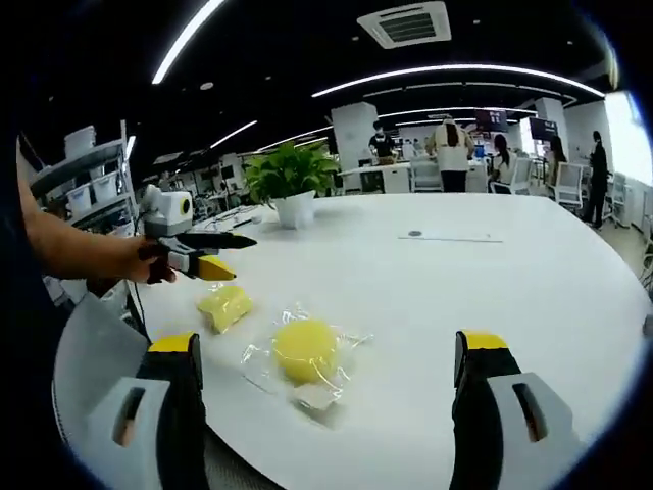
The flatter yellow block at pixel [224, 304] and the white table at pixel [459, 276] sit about 425 mm from each other.
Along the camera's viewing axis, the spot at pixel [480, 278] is 316 mm out.
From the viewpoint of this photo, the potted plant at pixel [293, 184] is 733 mm away.
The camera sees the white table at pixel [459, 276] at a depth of 341 mm.
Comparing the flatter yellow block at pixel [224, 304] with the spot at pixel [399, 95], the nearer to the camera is the flatter yellow block at pixel [224, 304].
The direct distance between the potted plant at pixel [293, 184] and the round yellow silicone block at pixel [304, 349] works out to 614 mm.
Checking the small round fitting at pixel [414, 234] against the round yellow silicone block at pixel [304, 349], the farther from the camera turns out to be the small round fitting.
